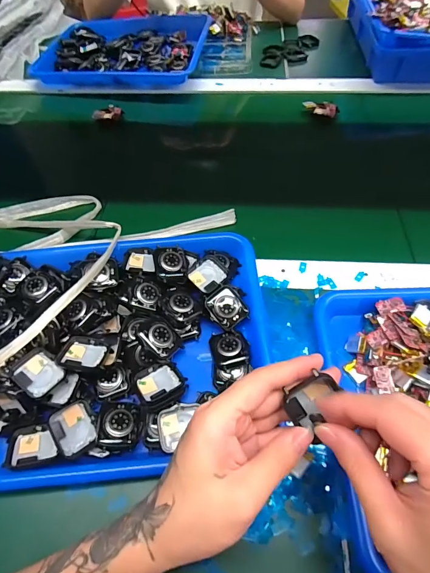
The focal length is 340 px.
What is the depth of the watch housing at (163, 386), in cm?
32.7
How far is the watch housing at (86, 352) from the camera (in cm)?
33.2
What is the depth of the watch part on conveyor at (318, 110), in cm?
60.2
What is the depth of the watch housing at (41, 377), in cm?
32.0
